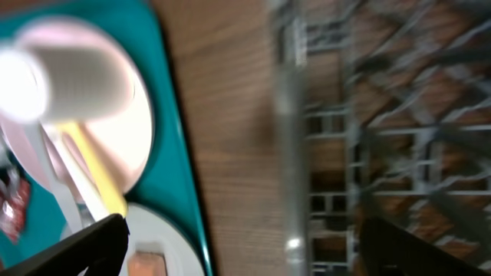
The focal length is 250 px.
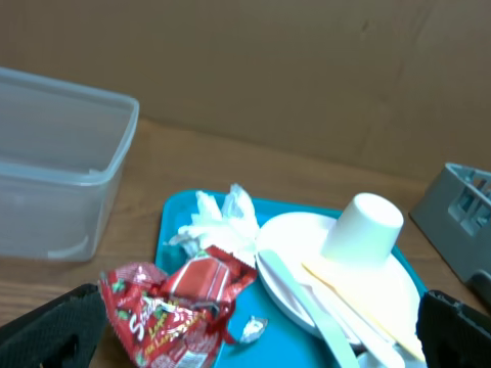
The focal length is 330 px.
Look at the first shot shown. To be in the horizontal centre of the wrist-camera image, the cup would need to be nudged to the right.
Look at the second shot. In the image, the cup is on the right.
